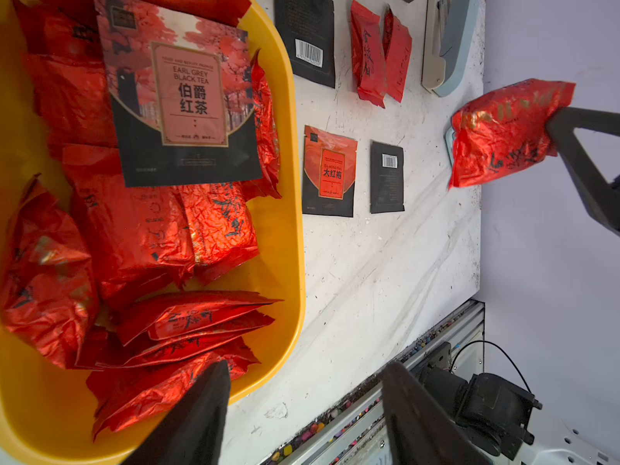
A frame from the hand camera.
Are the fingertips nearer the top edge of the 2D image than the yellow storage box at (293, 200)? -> No
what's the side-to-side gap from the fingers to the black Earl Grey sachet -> Left 7.4 cm
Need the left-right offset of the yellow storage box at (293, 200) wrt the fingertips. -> Left 1.2 cm
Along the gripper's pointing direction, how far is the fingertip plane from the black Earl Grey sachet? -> 10.2 cm
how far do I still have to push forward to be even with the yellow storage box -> 12.2 cm
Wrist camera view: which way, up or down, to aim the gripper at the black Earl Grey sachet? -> Up
